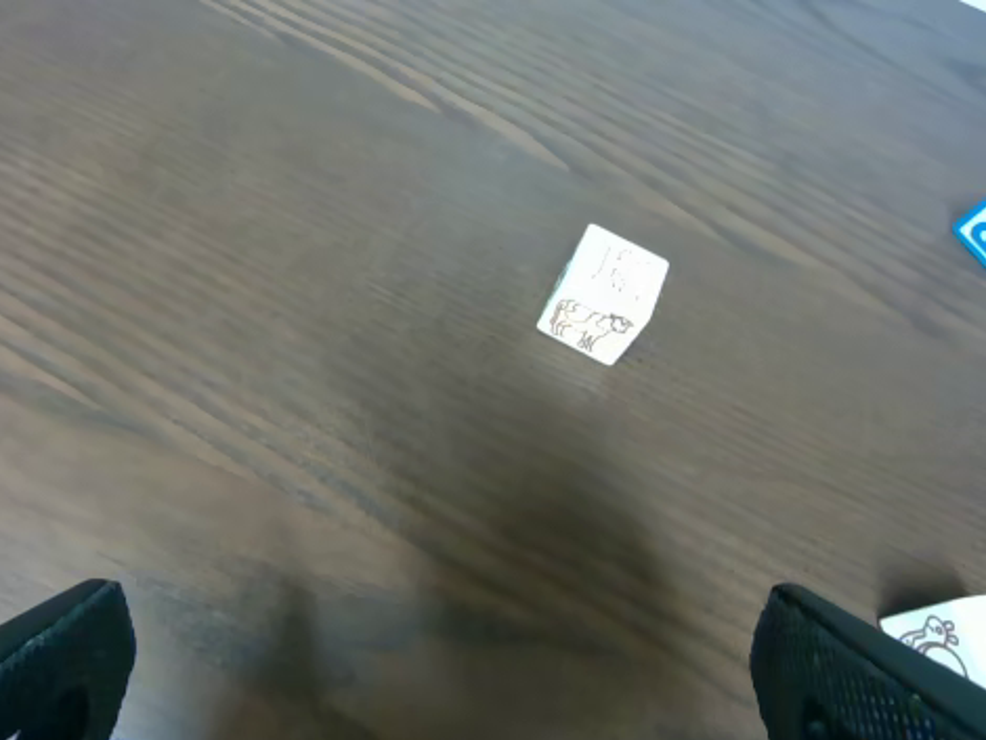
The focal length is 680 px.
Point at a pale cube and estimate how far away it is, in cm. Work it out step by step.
Position in the image: (605, 294)
Endpoints: (578, 349), (631, 244)
Size in pixels = √((631 − 578)² + (349 − 244)²) = 118 px
Actual size ≈ 3.9 cm
Depth = focal length × actual size / size in pixels = 680 × 3.9 / 118 = 22.5 cm
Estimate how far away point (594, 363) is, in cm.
24.0
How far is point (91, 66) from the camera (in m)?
0.259
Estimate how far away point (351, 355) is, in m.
0.220
